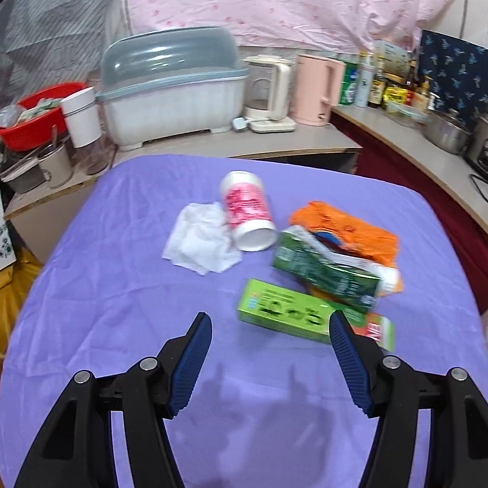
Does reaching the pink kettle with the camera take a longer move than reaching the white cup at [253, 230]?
yes

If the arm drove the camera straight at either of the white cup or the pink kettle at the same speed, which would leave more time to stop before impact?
the pink kettle

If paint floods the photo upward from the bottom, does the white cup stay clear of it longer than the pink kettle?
no

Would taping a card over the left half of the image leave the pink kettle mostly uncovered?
yes

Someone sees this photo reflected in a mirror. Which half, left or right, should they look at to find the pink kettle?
left

